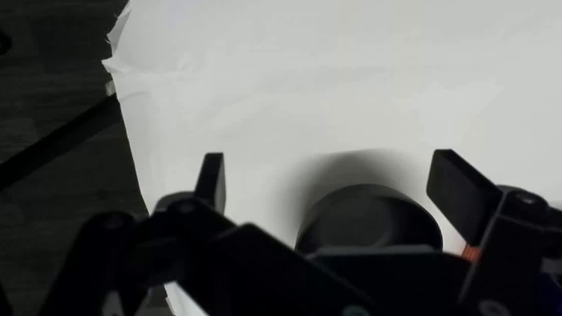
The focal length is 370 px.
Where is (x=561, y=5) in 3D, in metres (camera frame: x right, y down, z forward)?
(0.281, -0.153, 0.377)

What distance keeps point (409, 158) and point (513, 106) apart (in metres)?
0.124

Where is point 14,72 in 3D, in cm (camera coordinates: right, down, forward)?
(-87.3, -28.0, 120.2)

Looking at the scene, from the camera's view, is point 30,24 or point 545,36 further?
point 30,24

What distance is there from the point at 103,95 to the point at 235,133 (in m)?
0.983

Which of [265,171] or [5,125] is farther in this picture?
[5,125]

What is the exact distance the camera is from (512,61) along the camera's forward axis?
0.399m

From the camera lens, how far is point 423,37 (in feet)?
1.271

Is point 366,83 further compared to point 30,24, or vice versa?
point 30,24

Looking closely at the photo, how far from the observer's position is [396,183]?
0.461 metres

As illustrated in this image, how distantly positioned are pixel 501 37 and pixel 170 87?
0.353m

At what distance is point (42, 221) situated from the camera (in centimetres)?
143.2

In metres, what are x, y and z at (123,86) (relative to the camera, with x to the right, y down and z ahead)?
(-0.173, -0.078, 0.403)

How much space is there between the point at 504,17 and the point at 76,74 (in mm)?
1220

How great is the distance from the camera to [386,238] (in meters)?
0.467

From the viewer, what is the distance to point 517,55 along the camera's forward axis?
0.396 m

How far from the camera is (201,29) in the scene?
383 millimetres

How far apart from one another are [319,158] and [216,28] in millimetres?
183

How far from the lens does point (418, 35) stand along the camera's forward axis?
1.268ft

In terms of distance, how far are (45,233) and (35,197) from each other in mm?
157

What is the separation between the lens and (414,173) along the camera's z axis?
1.499 ft
